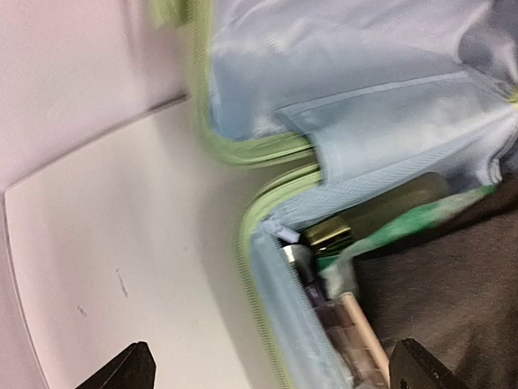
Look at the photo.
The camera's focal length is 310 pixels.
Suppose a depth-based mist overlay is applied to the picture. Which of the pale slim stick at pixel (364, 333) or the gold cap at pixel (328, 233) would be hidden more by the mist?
the gold cap
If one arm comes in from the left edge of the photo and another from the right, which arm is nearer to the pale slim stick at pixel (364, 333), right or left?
right
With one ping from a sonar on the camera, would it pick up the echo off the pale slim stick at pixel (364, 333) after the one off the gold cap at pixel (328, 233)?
no
